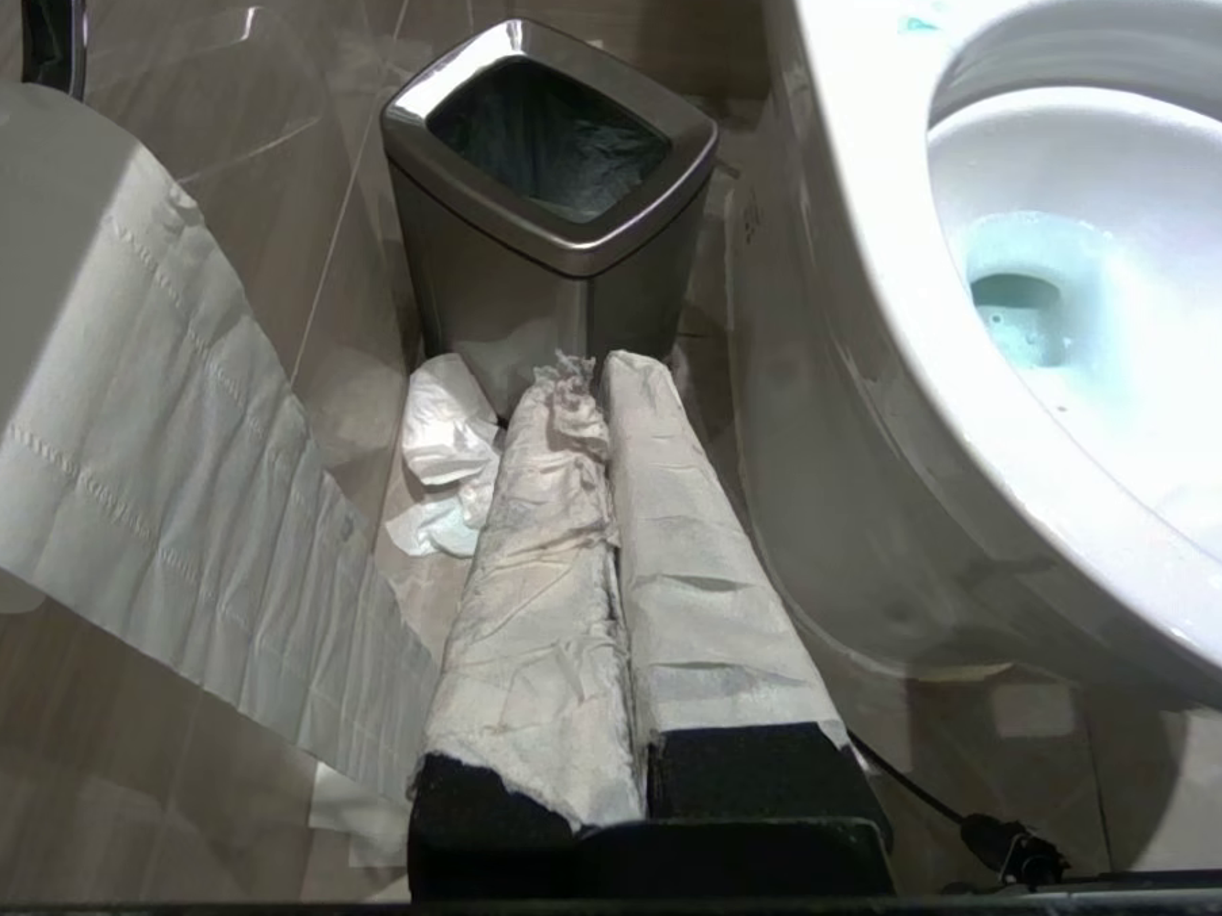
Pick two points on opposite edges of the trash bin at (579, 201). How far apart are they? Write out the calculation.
Physical size ≈ 25.8 cm
Endpoints: (404, 240), (710, 173)
Size in the image = sqrt((710 - 404)^2 + (240 - 173)^2) = 313 px
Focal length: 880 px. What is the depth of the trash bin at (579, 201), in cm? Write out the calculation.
Depth = focal length * physical size / size in the image = 880 * 25.8 / 313 = 72.5 cm
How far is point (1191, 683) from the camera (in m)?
0.354
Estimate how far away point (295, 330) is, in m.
0.580
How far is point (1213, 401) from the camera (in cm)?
54.1
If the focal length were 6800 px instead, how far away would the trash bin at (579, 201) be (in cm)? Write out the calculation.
Depth = focal length * physical size / size in the image = 6800 * 25.8 / 313 = 560.5 cm
